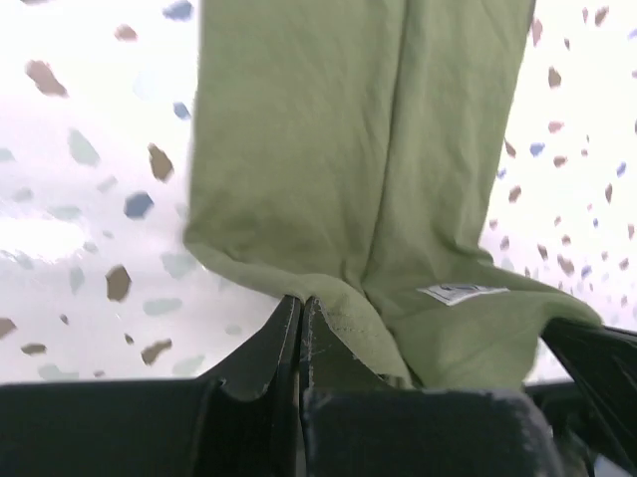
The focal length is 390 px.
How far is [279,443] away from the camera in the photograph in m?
0.065

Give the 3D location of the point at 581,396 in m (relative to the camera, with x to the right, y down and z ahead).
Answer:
(0.271, 0.163, 0.391)

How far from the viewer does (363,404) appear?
3.2cm

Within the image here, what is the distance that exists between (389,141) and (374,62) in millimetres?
52

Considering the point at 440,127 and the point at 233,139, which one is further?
the point at 440,127

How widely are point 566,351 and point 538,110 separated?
202 millimetres

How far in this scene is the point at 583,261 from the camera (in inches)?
14.72

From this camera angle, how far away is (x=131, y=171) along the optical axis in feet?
0.682

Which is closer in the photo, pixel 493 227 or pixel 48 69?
pixel 48 69

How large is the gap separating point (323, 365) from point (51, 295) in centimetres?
18.8

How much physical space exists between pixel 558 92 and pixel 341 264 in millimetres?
234

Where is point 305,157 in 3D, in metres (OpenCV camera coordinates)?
(-0.008, -0.050, 0.243)

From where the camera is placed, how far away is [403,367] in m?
0.195

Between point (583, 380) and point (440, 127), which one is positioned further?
point (440, 127)

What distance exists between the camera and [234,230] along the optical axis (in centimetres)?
23.4

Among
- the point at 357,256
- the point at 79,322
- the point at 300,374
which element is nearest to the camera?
the point at 300,374

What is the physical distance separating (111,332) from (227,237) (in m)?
0.084

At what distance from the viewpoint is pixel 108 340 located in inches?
8.69

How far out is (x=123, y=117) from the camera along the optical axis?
20.1cm

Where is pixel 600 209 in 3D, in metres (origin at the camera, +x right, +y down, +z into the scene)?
(0.273, -0.028, 0.367)

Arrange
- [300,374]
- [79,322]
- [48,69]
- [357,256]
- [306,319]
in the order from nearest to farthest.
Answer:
1. [300,374]
2. [306,319]
3. [48,69]
4. [79,322]
5. [357,256]

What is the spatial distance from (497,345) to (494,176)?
0.156m

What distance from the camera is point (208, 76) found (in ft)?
0.697
